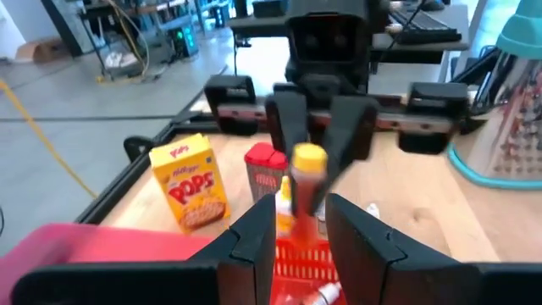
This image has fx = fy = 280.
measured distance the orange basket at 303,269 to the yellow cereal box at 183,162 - 0.183 m.
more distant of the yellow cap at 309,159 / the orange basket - The orange basket.
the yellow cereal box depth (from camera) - 0.323 m.
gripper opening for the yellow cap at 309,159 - 0.017 m.
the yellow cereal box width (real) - 0.070 m.
